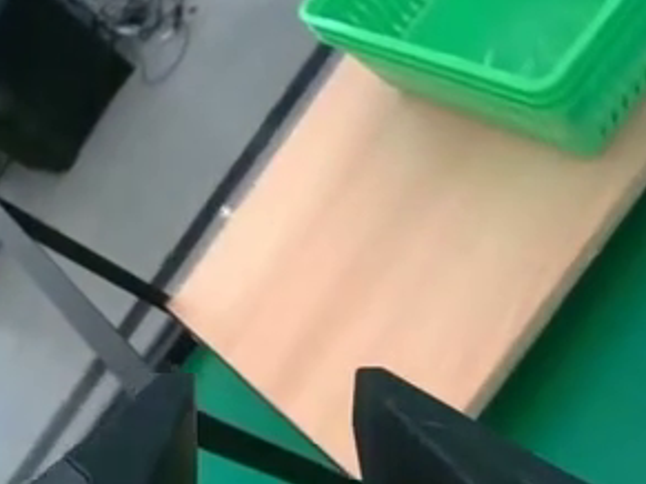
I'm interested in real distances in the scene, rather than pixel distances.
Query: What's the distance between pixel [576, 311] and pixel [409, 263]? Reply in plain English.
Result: It's about 7.7 centimeters.
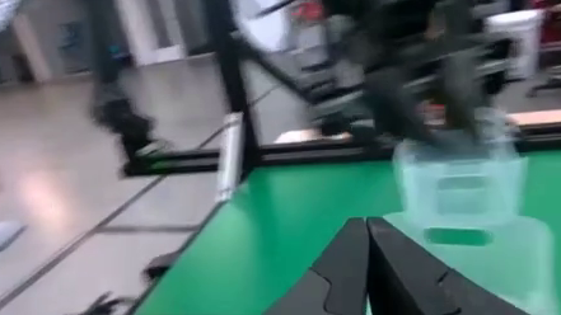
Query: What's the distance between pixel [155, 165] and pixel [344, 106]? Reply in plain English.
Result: It's about 57.7 centimeters.
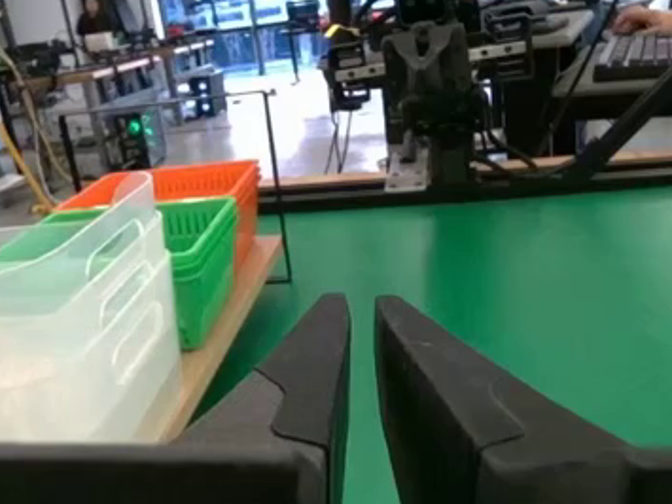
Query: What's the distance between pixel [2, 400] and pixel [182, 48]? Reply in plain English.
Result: It's about 478.2 centimeters.
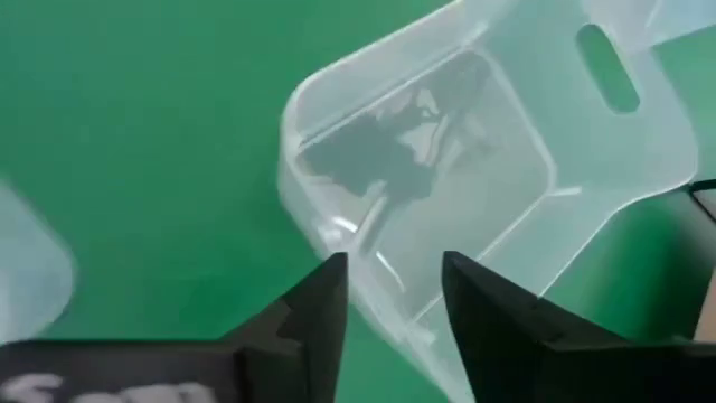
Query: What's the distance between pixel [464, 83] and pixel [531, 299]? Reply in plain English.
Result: It's about 20.2 centimeters.
